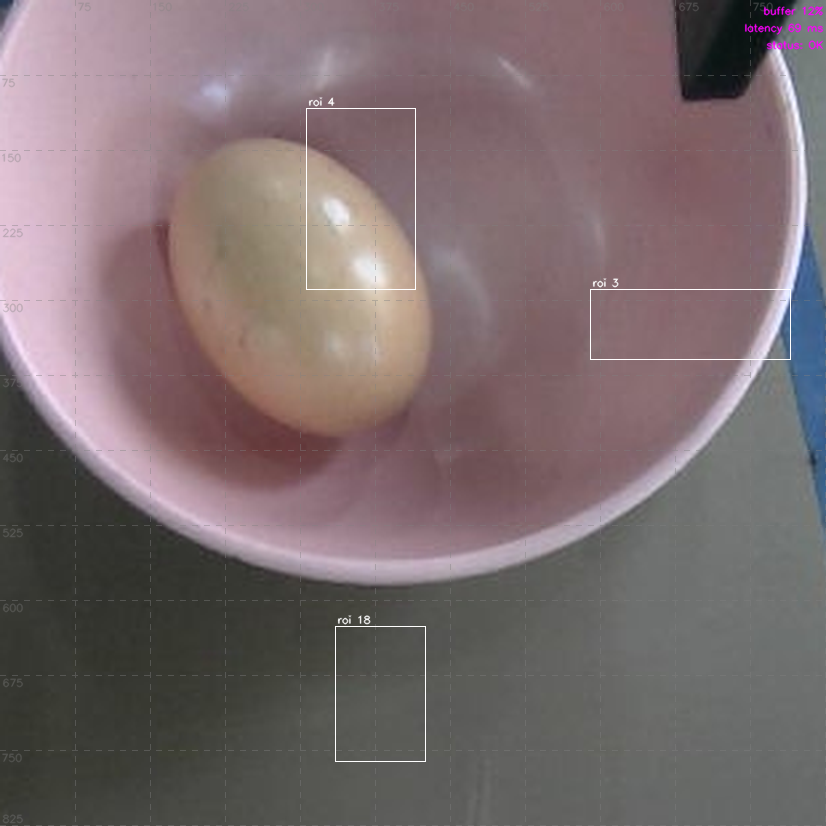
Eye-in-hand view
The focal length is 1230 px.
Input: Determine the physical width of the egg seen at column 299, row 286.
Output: About 0.041 m.
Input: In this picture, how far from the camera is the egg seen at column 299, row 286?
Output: The camera is 0.212 m from the egg seen at column 299, row 286.
